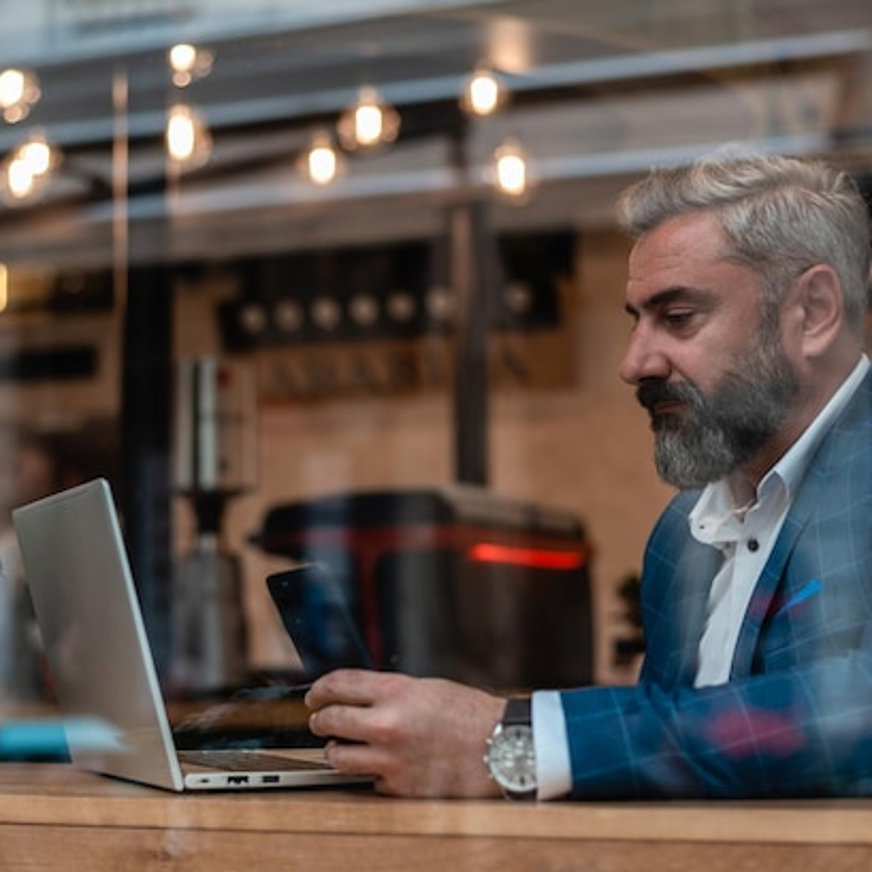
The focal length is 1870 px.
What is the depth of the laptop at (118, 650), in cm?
136.6
